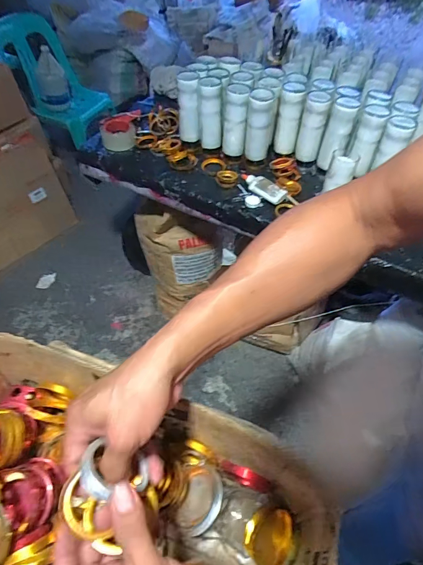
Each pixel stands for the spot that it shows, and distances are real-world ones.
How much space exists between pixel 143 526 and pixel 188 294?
1.152 m

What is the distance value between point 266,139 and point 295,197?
194 millimetres

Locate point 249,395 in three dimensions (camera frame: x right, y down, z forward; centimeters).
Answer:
(14.2, 41.8, 131.4)

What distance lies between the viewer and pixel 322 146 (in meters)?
0.985

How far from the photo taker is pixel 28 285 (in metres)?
1.570

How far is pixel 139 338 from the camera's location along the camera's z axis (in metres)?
1.448

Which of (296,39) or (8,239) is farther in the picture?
(8,239)

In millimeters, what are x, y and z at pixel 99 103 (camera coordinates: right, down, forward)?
(-578, -925, 1829)

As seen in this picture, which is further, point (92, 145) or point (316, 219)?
point (92, 145)

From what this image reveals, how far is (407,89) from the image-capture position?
1008mm

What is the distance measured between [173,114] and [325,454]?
1.228m

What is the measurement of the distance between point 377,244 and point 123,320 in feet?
4.241

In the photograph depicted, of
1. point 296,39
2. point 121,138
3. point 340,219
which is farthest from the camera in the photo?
point 296,39

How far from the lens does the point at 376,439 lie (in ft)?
3.904

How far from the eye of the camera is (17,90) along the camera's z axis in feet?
5.031

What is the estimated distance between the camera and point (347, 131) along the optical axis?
0.932m

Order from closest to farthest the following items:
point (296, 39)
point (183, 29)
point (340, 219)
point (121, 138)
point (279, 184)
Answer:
1. point (340, 219)
2. point (279, 184)
3. point (121, 138)
4. point (296, 39)
5. point (183, 29)

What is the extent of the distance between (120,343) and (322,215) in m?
1.239

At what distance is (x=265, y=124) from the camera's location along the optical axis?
0.958 metres

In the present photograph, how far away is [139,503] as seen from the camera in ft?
0.837

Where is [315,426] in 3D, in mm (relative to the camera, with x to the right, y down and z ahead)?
(367, 509, 1249)

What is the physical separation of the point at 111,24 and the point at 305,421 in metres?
2.322

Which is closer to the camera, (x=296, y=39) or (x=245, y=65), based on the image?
(x=245, y=65)
